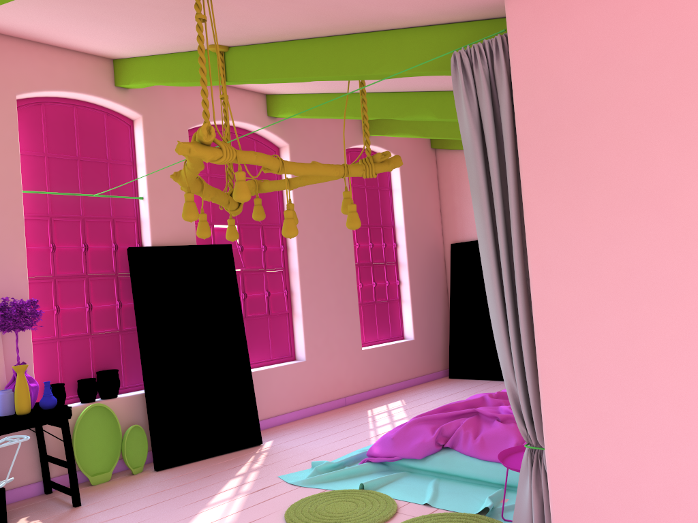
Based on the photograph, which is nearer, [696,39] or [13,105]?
[696,39]

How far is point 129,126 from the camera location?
21.3 ft

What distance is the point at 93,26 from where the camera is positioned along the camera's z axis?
4.66 m

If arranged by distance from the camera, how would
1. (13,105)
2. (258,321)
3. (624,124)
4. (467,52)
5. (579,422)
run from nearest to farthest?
(624,124) → (579,422) → (467,52) → (13,105) → (258,321)

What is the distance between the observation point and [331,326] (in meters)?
8.18

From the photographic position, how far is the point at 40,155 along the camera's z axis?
5794mm

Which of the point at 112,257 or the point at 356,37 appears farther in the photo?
the point at 112,257

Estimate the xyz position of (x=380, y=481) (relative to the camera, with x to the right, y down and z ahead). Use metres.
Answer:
(0.25, 1.71, 4.85)

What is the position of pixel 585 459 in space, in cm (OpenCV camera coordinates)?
(104, 84, 266)

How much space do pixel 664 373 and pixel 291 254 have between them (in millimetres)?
5878

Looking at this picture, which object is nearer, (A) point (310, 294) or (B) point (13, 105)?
(B) point (13, 105)

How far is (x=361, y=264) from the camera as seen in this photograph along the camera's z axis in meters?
9.04

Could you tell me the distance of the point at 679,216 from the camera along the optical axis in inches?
93.4

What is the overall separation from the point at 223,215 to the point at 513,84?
5.02 m

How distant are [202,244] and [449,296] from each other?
4970mm

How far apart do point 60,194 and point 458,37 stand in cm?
419

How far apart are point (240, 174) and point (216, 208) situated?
13.2 ft

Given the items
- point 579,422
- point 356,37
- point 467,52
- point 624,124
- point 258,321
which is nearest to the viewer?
point 624,124

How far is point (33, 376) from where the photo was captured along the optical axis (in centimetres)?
539

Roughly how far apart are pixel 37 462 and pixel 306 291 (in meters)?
3.65

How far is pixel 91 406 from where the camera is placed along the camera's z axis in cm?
552

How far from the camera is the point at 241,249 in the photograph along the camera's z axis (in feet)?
24.3

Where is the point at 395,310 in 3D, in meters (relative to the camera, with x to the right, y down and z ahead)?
(0.74, 0.67, 9.56)
